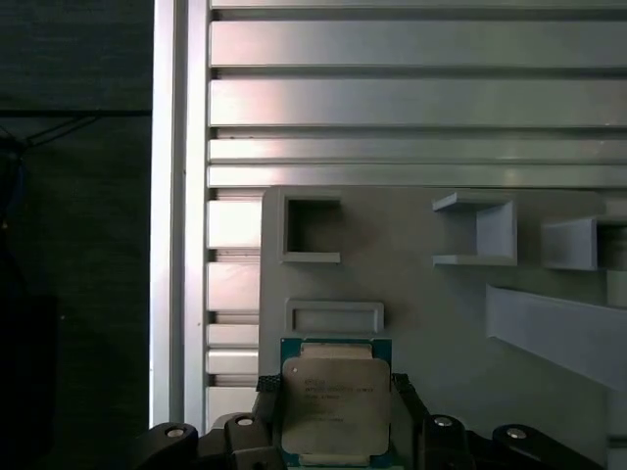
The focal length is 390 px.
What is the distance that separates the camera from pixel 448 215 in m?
0.244

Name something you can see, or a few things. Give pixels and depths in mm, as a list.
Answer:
- desk (392,98): 254 mm
- cpu (335,405): 152 mm
- holder tray (421,295): 243 mm

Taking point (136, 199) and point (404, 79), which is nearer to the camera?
point (404, 79)

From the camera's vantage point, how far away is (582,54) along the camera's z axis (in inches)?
9.95

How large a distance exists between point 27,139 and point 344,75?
1.069 meters

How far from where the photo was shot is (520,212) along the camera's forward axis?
0.246 m

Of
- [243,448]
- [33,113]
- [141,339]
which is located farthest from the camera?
[141,339]

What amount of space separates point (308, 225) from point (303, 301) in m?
0.047

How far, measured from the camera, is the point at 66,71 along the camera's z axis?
44.56 inches

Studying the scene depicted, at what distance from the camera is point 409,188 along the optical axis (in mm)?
246

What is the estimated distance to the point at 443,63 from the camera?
254 mm

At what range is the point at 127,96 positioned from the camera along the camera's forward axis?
1.123 metres

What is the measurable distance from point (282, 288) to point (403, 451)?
0.435 ft

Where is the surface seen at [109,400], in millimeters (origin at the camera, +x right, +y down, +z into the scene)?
(-569, 456, 1082)

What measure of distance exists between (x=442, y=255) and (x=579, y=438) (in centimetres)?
14.4

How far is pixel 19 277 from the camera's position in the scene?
1.073m

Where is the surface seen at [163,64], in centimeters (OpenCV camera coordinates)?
(-9.8, -11.6, 25.6)
